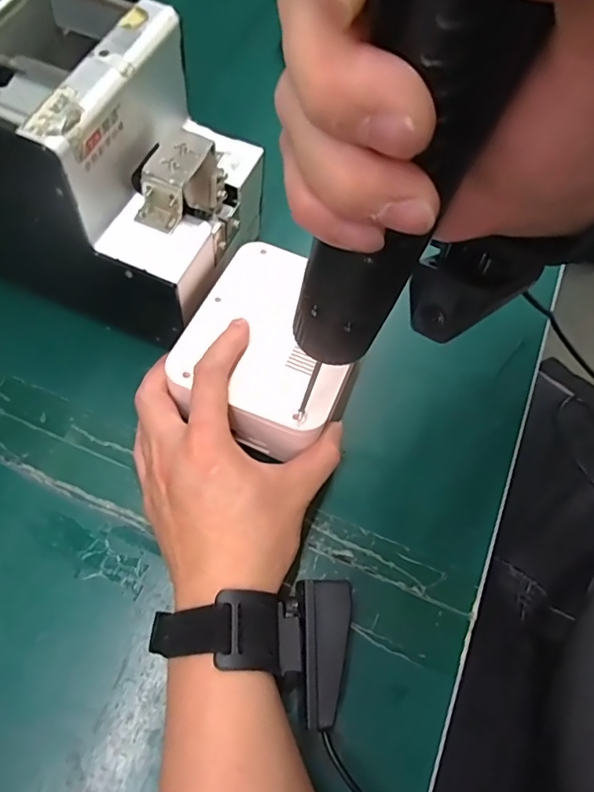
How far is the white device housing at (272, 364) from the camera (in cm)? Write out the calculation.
Edge pixels: (295, 253), (185, 418)
Actual size: about 12.1 cm
Size in pixels = sqrt((295 - 185)^2 + (418 - 253)^2) = 198 px
Focal length: about 520 px
Depth = focal length * actual size / size in pixels = 520 * 12.1 / 198 = 31.8 cm
